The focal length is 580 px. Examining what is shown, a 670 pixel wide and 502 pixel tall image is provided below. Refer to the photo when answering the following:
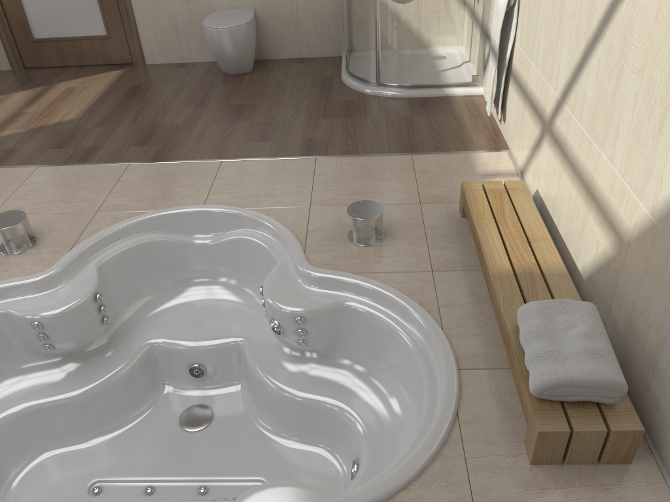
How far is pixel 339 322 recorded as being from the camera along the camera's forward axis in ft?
7.26

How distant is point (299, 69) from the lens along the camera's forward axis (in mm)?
4221

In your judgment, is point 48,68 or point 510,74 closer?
point 510,74

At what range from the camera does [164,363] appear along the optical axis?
2.59 metres

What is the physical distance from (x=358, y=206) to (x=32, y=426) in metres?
1.58

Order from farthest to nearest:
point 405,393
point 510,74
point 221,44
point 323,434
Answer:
point 221,44 > point 510,74 > point 323,434 > point 405,393

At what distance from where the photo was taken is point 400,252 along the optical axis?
7.62ft

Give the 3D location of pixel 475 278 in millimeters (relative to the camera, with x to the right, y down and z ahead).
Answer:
(524, 101, 2167)

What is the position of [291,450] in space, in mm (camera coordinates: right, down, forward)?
(-176, 806, 2341)

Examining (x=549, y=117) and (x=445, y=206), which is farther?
(x=445, y=206)

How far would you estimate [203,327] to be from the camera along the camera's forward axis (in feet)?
8.54

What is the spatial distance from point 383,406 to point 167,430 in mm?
945

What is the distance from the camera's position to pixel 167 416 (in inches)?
99.0

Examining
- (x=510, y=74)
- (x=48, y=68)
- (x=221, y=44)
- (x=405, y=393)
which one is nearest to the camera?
(x=405, y=393)

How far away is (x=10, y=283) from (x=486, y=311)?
180 centimetres

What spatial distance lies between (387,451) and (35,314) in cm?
141

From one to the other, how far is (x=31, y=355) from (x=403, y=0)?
2691mm

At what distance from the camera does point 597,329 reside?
160 cm

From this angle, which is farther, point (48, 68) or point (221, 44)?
point (48, 68)

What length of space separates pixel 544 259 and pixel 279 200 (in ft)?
4.05

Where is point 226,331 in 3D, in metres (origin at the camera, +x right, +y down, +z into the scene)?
(-0.48, 0.36, 2.58)

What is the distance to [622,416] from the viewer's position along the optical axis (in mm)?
1467

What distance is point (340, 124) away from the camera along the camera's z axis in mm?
3381
